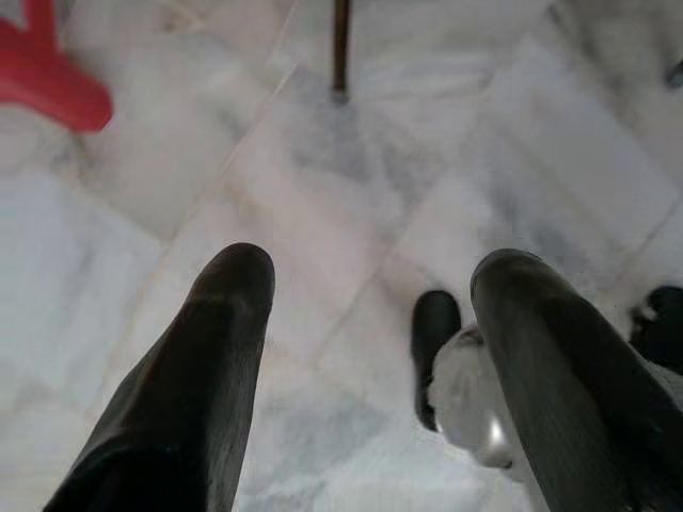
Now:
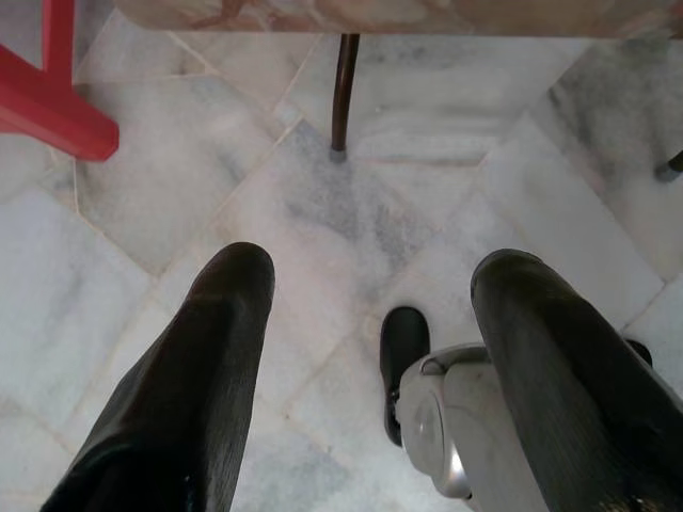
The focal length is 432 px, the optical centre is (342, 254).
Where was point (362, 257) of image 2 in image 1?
[375, 198]
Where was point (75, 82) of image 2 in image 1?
[60, 50]
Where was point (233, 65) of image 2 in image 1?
[221, 16]
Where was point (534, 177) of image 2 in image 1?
[541, 99]
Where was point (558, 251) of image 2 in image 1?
[573, 171]
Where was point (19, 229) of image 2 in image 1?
[21, 209]
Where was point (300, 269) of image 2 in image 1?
[313, 217]
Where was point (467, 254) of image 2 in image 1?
[480, 185]
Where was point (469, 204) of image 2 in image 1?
[478, 133]
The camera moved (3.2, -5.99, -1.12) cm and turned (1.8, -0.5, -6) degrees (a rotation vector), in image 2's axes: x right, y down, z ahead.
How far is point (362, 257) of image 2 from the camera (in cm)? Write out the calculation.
Match in image 1: (375, 198)
Lens distortion: small
Without the rotation = (375, 198) rotated by (-1.8, 0.5, 6) degrees = (384, 216)
Parallax in y = 216 − 257 = -41 px
Pixels from centre = 216 − 254 = -38 px
Depth = (focal length × move down − pixels from centre × move ahead) ÷ parallax = (432 × (-5.99) − (-38) × (-1.12)) ÷ (-41) = (-2587.68 − 42.56) ÷ (-41) = -2630.24 ÷ (-41) = 64.2 cm
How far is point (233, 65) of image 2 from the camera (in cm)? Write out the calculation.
Match in image 1: (221, 16)
Lens distortion: small
Without the rotation = (221, 16) rotated by (-1.8, 0.5, 6) degrees = (251, 23)
Parallax in y = 23 − 65 = -42 px
Pixels from centre = 23 − 254 = -231 px
Depth = (focal length × move down − pixels from centre × move ahead) ÷ parallax = (432 × (-5.99) − (-231) × (-1.12)) ÷ (-42) = (-2587.68 − 258.72) ÷ (-42) = -2846.4 ÷ (-42) = 67.8 cm
